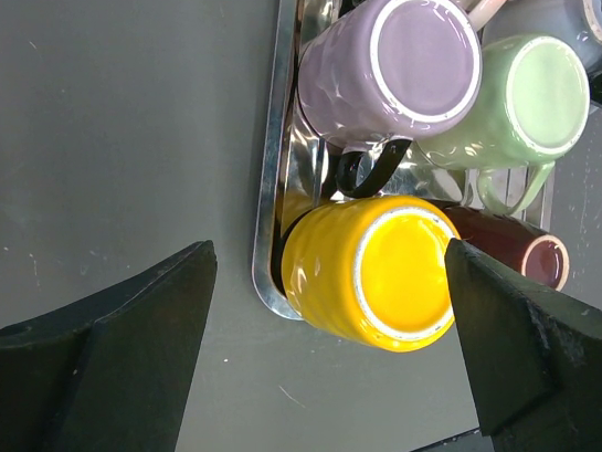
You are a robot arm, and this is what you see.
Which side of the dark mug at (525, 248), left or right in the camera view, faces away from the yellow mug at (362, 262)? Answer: Right.
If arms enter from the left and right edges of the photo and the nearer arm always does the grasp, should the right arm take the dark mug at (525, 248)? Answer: Yes.
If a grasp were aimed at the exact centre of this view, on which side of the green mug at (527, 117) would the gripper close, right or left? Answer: Left.
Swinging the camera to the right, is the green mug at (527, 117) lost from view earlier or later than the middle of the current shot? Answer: Later.
